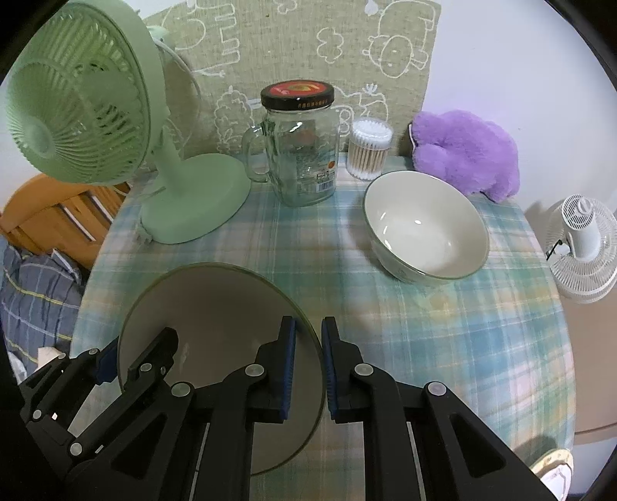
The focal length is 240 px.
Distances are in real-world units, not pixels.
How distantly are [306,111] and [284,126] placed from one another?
2.9 cm

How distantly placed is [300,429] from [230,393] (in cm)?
5.6

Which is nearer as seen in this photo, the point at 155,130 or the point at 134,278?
the point at 155,130

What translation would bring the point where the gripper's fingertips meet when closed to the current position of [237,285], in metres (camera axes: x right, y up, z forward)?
(-0.042, 0.024, 0.006)

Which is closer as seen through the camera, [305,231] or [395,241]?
[395,241]

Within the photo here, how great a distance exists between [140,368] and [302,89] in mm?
248

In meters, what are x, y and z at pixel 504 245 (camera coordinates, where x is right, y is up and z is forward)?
(0.284, 0.026, 0.252)

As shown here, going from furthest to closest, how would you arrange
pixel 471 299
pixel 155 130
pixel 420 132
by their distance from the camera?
pixel 420 132 → pixel 471 299 → pixel 155 130

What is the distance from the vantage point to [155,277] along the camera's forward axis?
23.9 centimetres

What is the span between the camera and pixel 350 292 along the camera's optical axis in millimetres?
227

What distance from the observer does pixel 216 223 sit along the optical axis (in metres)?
0.272

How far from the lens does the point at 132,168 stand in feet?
0.514

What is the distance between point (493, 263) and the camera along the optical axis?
0.238 meters

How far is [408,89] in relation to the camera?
25.4 cm

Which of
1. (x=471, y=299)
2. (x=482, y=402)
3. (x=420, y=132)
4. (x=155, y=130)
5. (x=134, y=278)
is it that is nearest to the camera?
(x=155, y=130)

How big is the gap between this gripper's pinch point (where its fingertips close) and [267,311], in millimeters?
26

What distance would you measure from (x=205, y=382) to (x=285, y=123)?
228mm

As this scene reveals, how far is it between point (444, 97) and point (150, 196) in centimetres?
47.1

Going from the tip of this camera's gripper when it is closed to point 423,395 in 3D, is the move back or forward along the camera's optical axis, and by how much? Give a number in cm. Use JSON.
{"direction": "back", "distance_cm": 6.3}

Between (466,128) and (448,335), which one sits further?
(466,128)

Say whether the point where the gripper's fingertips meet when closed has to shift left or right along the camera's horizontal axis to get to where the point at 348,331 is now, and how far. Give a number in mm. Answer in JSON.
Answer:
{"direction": "right", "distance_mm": 37}

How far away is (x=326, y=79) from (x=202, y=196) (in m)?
0.232

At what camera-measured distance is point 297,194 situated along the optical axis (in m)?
0.267

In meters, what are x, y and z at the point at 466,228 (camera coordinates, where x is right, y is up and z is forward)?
(0.160, 0.035, 0.198)

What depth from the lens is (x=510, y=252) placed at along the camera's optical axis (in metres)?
0.246

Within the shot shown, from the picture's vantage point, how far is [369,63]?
0.745 ft

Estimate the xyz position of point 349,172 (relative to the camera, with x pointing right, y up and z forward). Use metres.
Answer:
(0.062, 0.132, 0.319)
